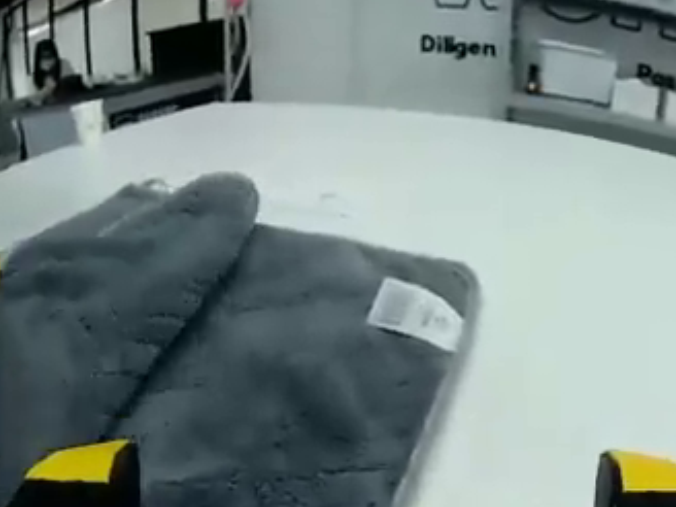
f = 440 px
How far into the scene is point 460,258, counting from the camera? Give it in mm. Around 311 mm.
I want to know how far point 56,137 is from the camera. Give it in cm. Around 223.9 cm.
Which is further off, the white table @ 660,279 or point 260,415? The white table @ 660,279.
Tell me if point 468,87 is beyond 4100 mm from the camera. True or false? False.
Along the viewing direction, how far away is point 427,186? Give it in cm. Around 45.6 cm.
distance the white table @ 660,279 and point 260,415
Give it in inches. Around 12.0 in.
